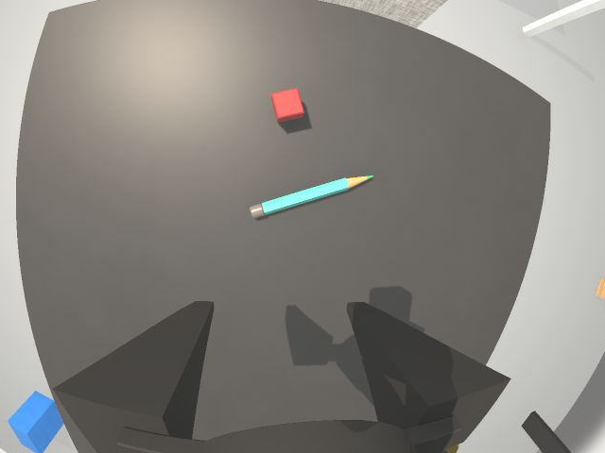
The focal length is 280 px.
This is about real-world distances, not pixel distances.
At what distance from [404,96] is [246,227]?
7.12 inches

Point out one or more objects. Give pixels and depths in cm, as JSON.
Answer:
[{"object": "cube", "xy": [287, 105], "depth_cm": 19.4}, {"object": "pencil", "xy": [305, 195], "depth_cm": 22.0}]

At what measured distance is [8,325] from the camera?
1.079 meters

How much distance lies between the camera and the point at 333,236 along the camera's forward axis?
239mm

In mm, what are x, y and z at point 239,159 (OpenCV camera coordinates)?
(-50, -54, 218)

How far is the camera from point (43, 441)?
3.214ft

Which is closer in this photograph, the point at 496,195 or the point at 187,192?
the point at 187,192

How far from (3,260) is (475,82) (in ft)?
7.128

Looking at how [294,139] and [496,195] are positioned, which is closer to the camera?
[294,139]

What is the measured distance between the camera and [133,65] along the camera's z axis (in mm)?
189

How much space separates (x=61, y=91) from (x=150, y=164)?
139 mm

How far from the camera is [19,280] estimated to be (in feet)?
3.407

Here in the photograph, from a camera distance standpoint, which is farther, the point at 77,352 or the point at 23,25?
the point at 23,25

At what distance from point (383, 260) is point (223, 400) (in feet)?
0.755

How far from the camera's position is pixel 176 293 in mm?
235

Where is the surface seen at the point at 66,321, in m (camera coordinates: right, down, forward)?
(-0.268, 0.113, 0.229)

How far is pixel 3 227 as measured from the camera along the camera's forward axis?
965 millimetres

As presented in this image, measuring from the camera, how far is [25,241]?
205mm
